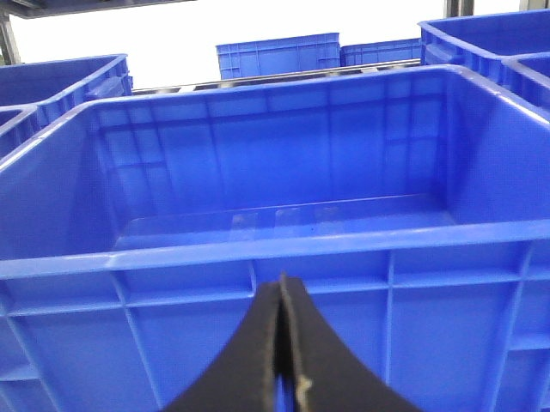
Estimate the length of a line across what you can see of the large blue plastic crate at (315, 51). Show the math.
Physical span ≈ 39.9 cm
Edges: (219, 62), (339, 49)
Span in the image = √((339 − 219)² + (62 − 49)²) = 121 px
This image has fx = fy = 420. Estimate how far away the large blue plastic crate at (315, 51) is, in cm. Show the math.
Depth = focal length × physical span ÷ span in the image = 420 × 39.9 ÷ 121 = 138.5 cm
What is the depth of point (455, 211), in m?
0.463
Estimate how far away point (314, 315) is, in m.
0.092
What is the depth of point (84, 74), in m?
0.782
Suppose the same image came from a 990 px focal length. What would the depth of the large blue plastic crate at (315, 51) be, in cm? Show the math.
Depth = focal length × physical span ÷ span in the image = 990 × 39.9 ÷ 121 = 326.5 cm
